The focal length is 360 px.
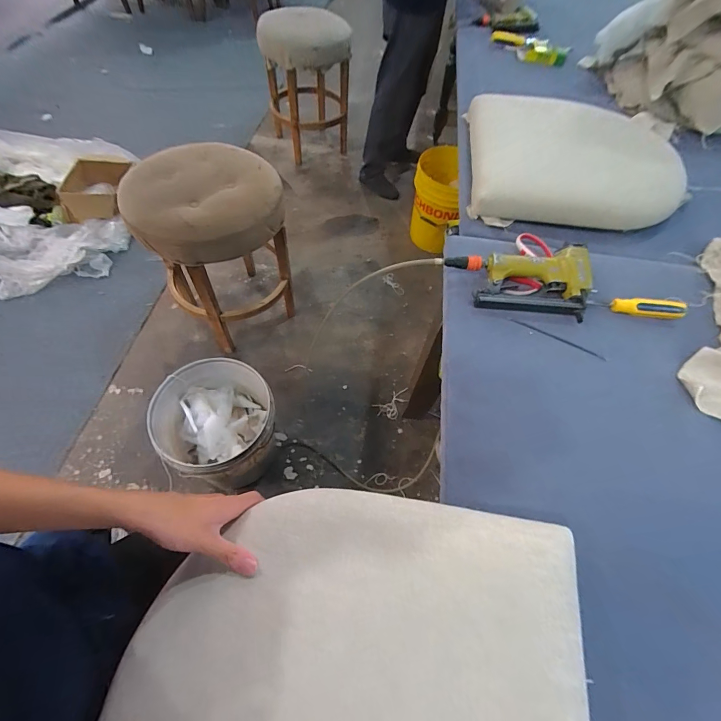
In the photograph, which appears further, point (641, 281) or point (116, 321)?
point (116, 321)

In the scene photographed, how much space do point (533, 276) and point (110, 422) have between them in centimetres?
137.8

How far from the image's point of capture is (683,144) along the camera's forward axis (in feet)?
3.049

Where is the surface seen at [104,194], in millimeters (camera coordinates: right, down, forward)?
(-1210, -781, 1722)

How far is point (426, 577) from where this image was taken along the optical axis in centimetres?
36.9

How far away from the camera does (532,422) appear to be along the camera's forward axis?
52.3 centimetres

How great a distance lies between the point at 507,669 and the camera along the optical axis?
32.3cm

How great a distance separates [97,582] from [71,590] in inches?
0.88

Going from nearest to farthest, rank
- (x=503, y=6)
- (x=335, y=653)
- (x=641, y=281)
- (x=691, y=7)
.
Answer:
(x=335, y=653) → (x=641, y=281) → (x=691, y=7) → (x=503, y=6)

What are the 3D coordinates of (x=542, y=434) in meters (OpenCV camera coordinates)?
(0.257, 0.104, 0.516)

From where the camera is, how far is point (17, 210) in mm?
1627

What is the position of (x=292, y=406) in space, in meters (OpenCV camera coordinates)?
(-0.248, 0.170, 1.336)

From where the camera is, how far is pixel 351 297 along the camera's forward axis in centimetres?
161.0

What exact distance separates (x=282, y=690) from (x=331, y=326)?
1.265 metres

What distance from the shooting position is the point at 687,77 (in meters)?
0.921

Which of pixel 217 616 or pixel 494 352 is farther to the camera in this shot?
pixel 494 352

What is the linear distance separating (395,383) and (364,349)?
19.5 cm

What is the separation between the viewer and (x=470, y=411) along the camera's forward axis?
1.762ft

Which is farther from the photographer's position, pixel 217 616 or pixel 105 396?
pixel 105 396

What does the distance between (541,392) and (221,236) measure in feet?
2.846

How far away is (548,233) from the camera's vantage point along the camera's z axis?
29.19 inches

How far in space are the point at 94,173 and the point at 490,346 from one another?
2217 mm

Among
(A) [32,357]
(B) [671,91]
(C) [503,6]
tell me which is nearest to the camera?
(B) [671,91]
